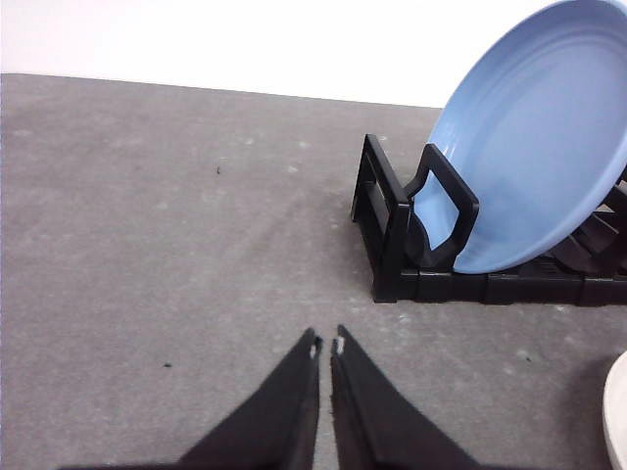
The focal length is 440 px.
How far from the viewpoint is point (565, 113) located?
0.980ft

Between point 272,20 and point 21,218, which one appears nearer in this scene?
point 21,218

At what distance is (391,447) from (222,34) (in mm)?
687

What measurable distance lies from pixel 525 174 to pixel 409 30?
439mm

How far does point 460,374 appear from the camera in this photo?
0.269m

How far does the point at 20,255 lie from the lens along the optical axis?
314 mm

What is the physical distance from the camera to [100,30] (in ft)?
2.100

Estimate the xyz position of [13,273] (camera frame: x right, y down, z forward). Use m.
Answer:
(-0.209, 0.026, 0.298)

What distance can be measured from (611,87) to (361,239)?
20.4cm

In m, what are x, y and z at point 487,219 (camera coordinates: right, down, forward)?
(0.122, -0.011, 0.337)

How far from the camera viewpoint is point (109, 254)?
0.326 metres

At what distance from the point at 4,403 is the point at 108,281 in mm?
98

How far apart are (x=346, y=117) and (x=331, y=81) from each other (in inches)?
3.33

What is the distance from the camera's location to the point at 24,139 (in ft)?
1.547

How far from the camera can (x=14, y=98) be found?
57.1 centimetres

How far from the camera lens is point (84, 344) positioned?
255mm

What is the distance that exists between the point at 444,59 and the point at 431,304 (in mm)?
506

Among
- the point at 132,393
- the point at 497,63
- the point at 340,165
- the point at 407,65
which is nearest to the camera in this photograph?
the point at 132,393

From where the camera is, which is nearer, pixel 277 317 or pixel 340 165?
pixel 277 317

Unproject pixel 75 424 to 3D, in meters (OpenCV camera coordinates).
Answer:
(-0.120, 0.091, 0.214)

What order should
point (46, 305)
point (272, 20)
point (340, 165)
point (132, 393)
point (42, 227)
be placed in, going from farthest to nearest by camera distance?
point (272, 20) > point (340, 165) > point (42, 227) > point (46, 305) > point (132, 393)

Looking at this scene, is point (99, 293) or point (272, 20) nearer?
point (99, 293)

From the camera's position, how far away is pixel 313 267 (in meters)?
0.341
